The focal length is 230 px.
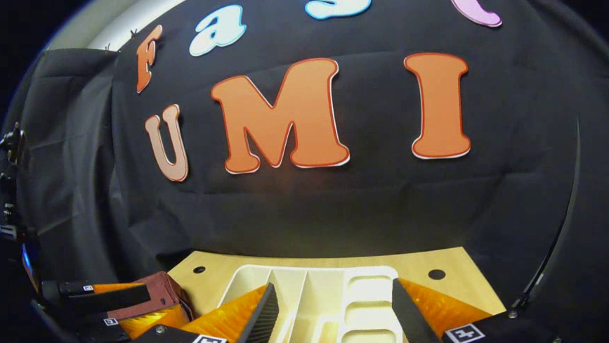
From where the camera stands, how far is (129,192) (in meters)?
0.76

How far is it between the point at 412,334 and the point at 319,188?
0.51 meters

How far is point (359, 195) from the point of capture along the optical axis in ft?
1.88

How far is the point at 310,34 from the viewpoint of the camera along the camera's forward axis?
1.498 ft

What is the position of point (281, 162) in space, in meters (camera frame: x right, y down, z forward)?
(-0.059, -0.028, 0.580)

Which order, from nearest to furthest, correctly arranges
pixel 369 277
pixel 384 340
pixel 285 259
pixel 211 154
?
pixel 384 340 → pixel 369 277 → pixel 211 154 → pixel 285 259

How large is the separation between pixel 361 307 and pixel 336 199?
34.0cm

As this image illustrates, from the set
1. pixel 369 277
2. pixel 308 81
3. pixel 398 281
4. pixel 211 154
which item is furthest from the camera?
pixel 211 154

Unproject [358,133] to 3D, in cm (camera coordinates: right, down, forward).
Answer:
(12.2, -9.9, 50.5)

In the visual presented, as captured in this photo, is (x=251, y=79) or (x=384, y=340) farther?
(x=251, y=79)

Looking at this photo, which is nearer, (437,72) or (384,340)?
(384,340)

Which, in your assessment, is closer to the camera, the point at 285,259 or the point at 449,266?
the point at 449,266

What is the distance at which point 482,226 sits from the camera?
0.52 meters

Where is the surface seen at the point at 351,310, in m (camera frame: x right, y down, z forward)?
(0.071, 0.250, 0.294)

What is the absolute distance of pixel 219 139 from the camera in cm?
60.9

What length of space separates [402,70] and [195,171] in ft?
2.19

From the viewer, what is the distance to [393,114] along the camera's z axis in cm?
46.7

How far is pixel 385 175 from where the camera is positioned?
0.53 m

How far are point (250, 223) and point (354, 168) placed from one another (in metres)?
0.39

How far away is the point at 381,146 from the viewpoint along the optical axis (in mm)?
505

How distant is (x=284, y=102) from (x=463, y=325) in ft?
1.77

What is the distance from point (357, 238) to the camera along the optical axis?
63.8 cm

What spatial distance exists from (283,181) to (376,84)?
362 mm
